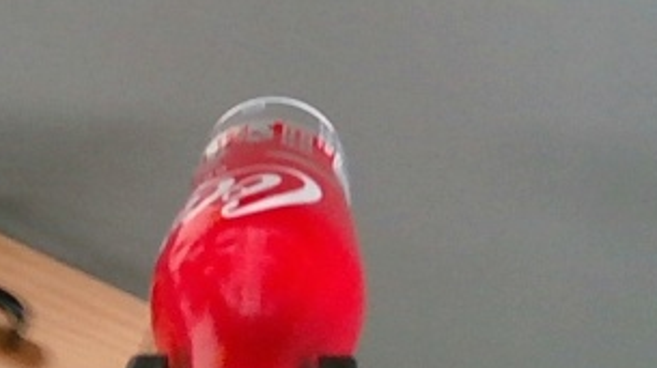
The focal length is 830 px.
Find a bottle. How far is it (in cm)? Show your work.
Position in the image: (257, 267)
Edge pixels: (157, 347), (353, 349)
Size in the image = √((353 - 157)² + (349 - 347)²) = 196 px
Real size ≈ 4.0 cm
Depth = focal length · real size / size in the image = 830 · 4.0 / 196 = 16.9 cm
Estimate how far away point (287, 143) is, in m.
0.234
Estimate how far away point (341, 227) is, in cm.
19.6
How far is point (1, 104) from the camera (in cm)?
61.1
